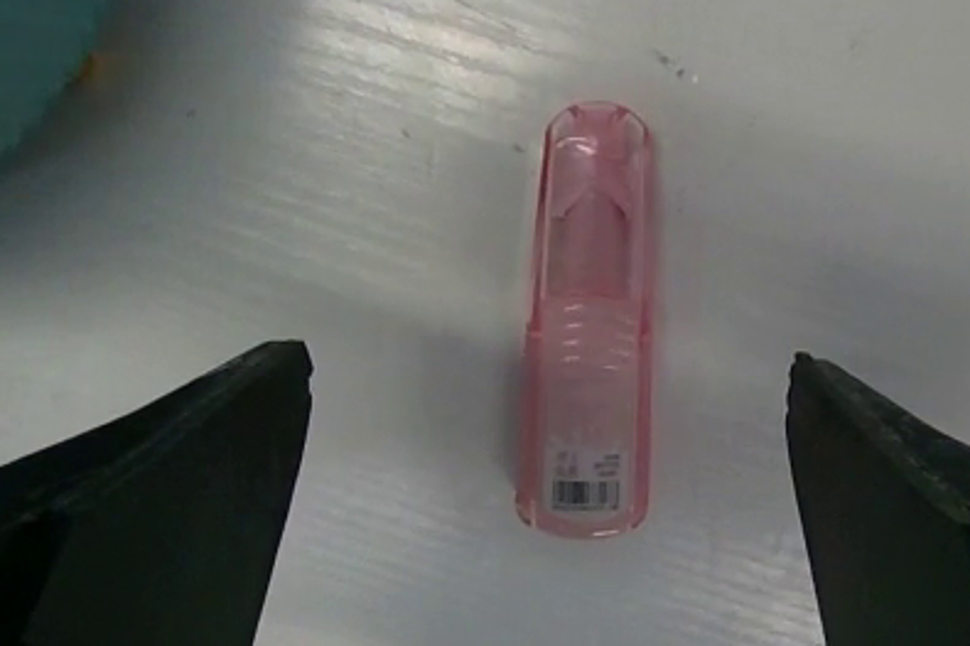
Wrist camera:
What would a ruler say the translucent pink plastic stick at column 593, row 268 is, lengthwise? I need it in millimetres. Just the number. 86
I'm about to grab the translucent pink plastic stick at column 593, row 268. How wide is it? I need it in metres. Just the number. 0.024
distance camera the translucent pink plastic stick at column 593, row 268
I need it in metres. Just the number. 0.188
